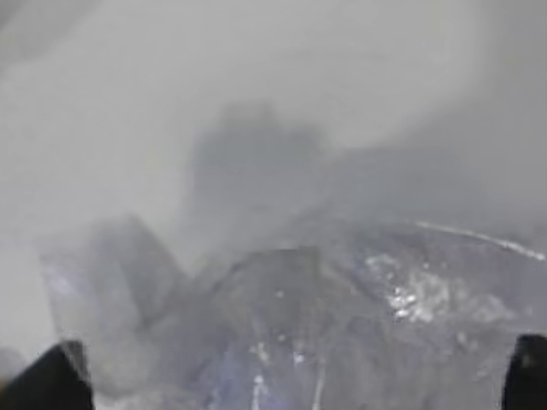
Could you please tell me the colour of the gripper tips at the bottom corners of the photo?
The gripper tips are black.
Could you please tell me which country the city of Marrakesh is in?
Marrakesh is in Morocco.
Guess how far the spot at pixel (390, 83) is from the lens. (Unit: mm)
Looks like 142 mm.
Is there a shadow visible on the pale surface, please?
Yes, there is.
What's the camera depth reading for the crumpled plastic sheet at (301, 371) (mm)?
126 mm, roughly.
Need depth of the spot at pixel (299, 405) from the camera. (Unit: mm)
Roughly 127 mm.
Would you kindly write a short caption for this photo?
A crumpled, see-through plastic item rests on a pale grey surface between two dark gripper tips.
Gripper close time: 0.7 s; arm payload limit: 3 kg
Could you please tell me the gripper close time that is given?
0.7 s
